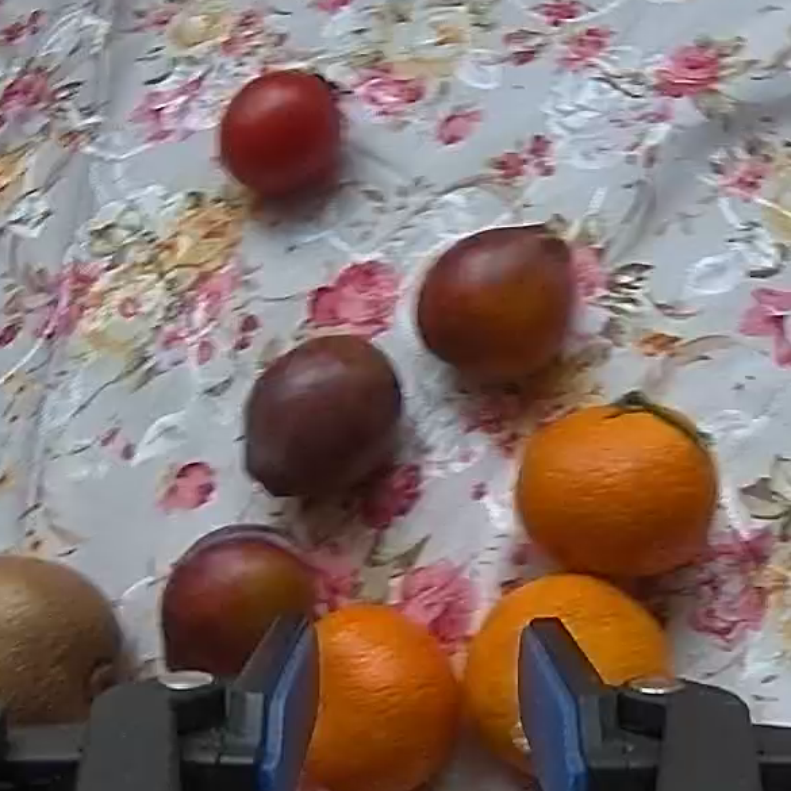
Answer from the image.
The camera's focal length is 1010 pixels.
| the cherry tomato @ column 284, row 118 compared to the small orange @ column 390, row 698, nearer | The small orange |
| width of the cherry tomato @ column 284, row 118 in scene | 3.2 cm |
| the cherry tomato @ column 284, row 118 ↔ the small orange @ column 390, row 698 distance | 15.0 cm |
